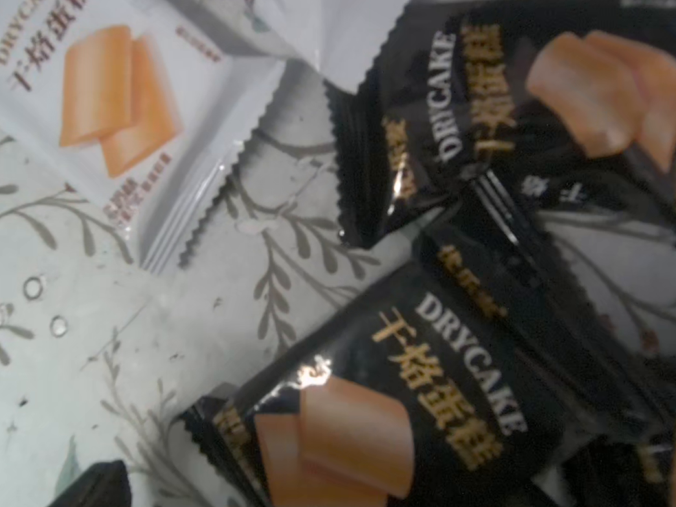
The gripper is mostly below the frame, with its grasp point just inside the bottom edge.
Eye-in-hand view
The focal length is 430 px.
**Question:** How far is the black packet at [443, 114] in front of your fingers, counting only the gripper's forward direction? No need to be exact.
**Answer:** ~3 cm

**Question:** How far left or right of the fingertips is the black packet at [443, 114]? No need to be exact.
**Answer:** right by 3 cm

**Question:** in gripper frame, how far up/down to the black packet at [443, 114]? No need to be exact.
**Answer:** up by 7 cm

